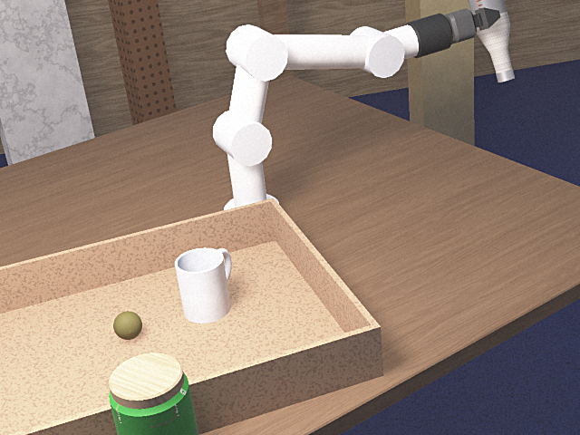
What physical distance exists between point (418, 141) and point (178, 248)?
0.589 metres

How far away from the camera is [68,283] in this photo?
1334mm

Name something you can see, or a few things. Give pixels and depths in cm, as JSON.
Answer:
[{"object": "ball", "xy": [128, 325], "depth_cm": 120.0}, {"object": "jar", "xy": [151, 397], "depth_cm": 89.1}]

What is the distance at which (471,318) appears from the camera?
119.1cm

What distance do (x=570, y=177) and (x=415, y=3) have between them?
0.855 metres

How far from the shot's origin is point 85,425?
980 mm

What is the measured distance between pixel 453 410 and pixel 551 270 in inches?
38.87

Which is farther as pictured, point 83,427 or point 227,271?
point 227,271

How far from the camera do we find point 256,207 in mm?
1392

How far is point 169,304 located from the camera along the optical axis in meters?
1.291

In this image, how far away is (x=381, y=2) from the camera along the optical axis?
4.005 meters

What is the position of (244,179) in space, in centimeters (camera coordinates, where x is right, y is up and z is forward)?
(-7.5, 6.1, 143.1)

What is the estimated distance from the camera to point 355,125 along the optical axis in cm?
183.3

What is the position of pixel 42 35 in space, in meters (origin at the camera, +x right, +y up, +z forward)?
(-0.831, 0.610, 2.946)

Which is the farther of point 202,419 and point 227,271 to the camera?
point 227,271

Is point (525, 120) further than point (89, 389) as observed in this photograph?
Yes

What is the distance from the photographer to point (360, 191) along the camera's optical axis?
61.47 inches

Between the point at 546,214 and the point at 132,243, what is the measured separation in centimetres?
66.3
